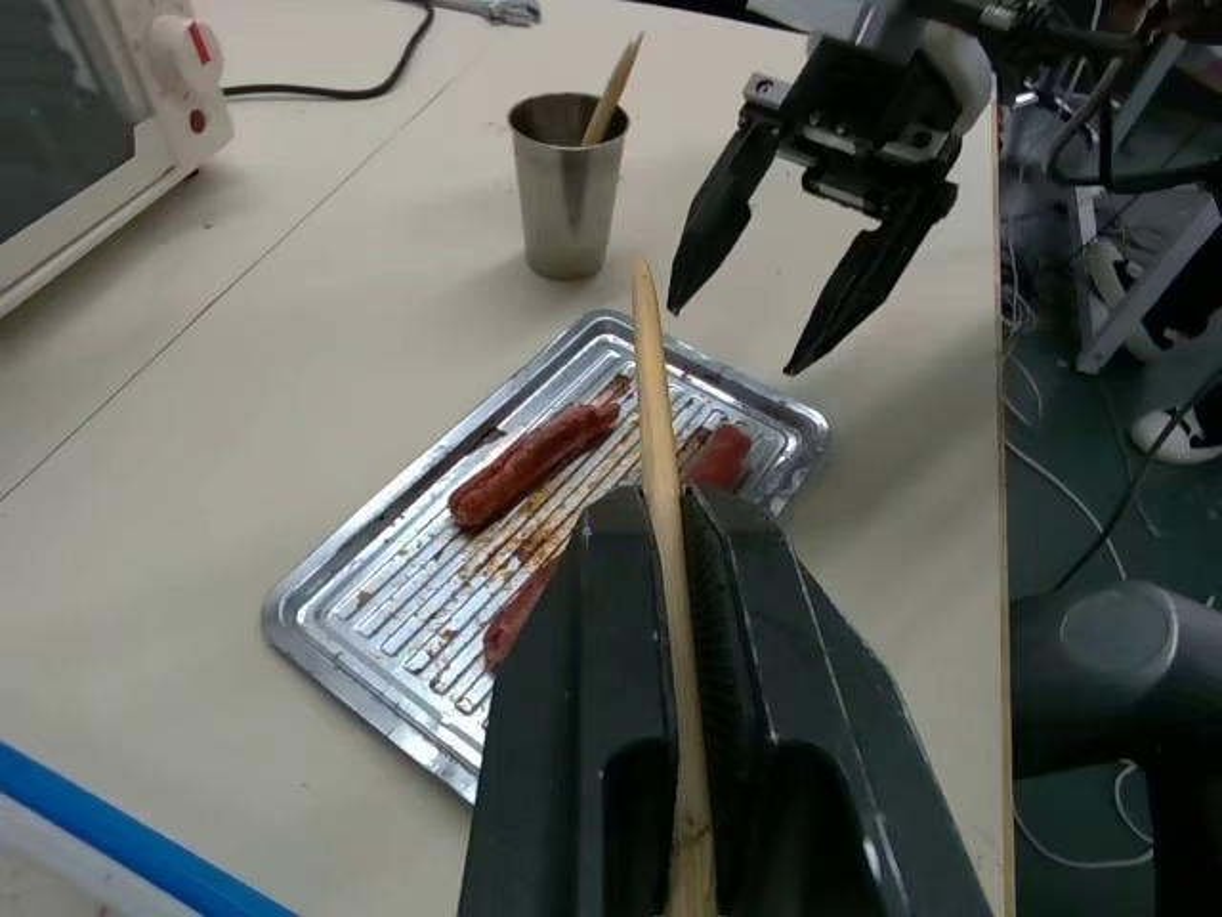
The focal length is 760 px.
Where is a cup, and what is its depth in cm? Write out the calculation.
Pixel: (569, 186)
Edges: (568, 92), (568, 279)
Apparent size = 279 - 92 = 187 px
Real size ≈ 10.1 cm
Distance from the camera = focal length × real size / apparent size = 760 × 10.1 / 187 = 41.0 cm
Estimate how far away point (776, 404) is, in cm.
35.8
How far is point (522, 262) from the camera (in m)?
0.44
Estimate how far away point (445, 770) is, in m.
0.24
